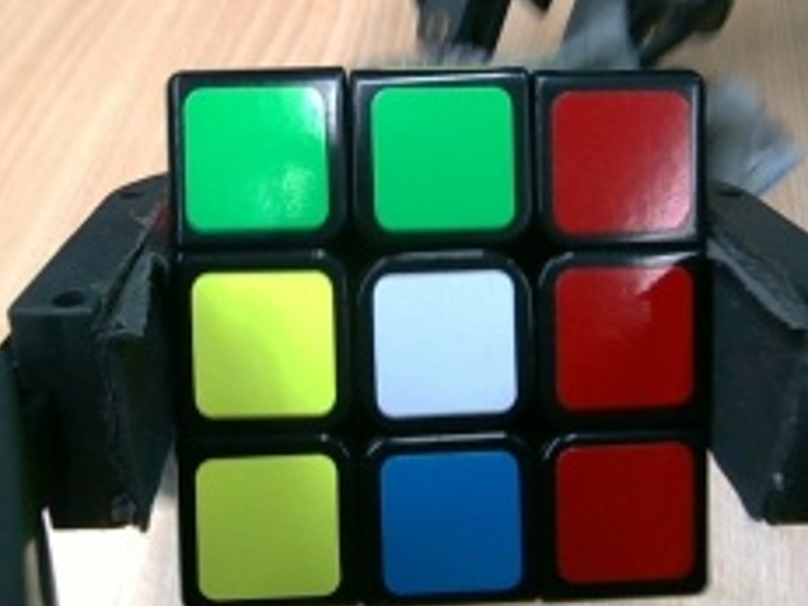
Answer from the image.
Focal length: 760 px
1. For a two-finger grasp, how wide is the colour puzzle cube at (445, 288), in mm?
59 millimetres
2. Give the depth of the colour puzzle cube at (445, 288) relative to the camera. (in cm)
8.6 centimetres
